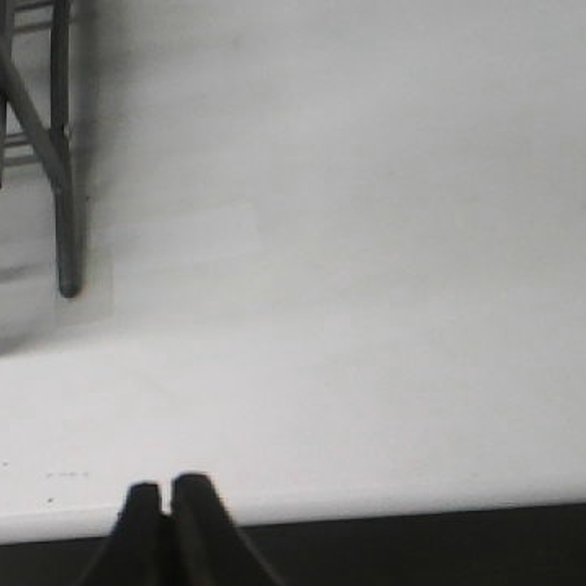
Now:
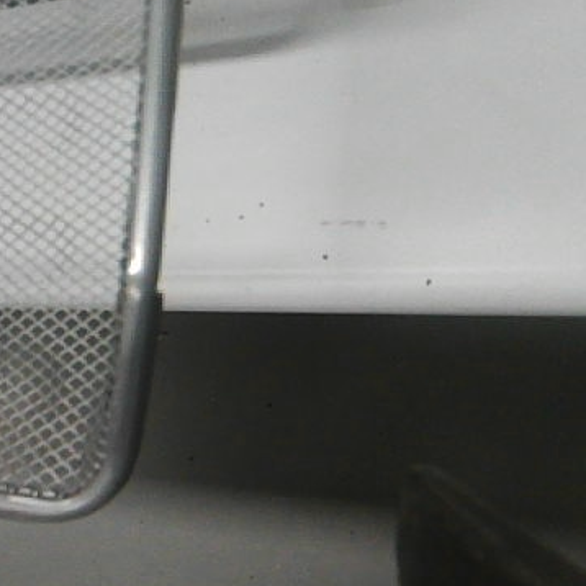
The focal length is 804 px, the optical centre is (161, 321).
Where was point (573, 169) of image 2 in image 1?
[199, 432]
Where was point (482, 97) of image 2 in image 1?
[144, 385]
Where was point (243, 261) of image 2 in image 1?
out of view
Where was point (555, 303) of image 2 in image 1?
hidden
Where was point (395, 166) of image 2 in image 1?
[93, 433]
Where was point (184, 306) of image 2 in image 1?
out of view
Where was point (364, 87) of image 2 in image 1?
[71, 378]
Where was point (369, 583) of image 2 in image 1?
out of view
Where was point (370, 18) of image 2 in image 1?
[74, 331]
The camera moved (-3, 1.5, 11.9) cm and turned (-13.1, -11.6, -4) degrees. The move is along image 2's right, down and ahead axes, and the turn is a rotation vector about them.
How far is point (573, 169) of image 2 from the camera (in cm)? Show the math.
Match in image 1: (199, 432)
Lens distortion: small
Without the rotation = (199, 432) rotated by (13.1, 11.6, 4) degrees = (364, 256)
Parallax in x = 364 - 573 = -209 px
Pixels from centre = 364 - 161 = 203 px
Depth = (focal length × move right - pixels from centre × move ahead) / parallax = (804 × (-3) - 203 × 11.9) / (-209) = (-2412 - 2415.7) / (-209) = -4827.7 / (-209) = 23.1 cm
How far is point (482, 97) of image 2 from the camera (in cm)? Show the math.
Match in image 1: (144, 385)
Lens distortion: small
Without the rotation = (144, 385) rotated by (13.1, 11.6, 4) degrees = (312, 204)
Parallax in x = 312 - 482 = -170 px
Pixels from centre = 312 - 161 = 151 px
Depth = (focal length × move right - pixels from centre × move ahead) / parallax = (804 × (-3) - 151 × 11.9) / (-170) = (-2412 - 1796.9) / (-170) = -4208.9 / (-170) = 24.8 cm
